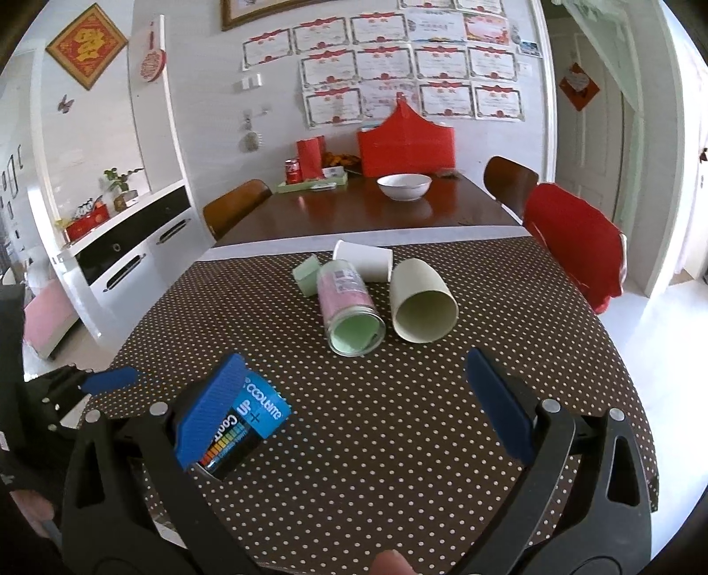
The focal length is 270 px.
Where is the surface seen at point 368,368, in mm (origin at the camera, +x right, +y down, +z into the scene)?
(16, 112, 310)

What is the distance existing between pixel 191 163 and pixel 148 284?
76.8cm

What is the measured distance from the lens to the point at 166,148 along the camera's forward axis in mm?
1255

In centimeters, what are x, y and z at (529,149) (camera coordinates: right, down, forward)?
(93.6, -67.3, 114.1)

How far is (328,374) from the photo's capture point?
1.014 feet

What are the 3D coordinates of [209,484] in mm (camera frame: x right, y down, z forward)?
(-150, 216, 186)

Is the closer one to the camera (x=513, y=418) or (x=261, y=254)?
(x=513, y=418)

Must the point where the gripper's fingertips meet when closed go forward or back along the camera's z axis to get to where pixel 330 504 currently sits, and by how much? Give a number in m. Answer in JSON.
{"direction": "forward", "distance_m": 0.045}

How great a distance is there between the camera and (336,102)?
1.140 m

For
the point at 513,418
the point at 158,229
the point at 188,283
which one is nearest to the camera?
the point at 513,418

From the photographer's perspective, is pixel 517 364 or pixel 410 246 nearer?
pixel 517 364

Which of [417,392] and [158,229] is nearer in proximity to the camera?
[417,392]

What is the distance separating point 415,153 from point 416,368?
1.002m

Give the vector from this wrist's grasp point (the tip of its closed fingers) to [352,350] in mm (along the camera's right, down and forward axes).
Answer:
(-5, 57, 197)

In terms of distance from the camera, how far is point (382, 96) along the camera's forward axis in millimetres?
1106

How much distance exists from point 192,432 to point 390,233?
57.9 centimetres

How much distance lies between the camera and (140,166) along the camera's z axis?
1.290 metres

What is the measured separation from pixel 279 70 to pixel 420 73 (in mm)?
696

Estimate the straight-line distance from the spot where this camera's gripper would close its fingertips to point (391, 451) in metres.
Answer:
0.163

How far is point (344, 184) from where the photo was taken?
107.3 cm

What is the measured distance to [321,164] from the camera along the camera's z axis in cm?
119.6

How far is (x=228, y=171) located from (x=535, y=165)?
68.07 inches

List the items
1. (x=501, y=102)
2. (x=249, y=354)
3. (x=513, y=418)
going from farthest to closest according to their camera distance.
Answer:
(x=501, y=102) > (x=249, y=354) > (x=513, y=418)

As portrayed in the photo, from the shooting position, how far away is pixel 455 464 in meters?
0.193

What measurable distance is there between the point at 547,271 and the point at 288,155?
4.237ft

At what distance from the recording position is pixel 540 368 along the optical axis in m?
0.258

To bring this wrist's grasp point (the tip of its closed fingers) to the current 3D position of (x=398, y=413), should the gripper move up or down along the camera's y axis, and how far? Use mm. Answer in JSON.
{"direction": "down", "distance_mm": 108}
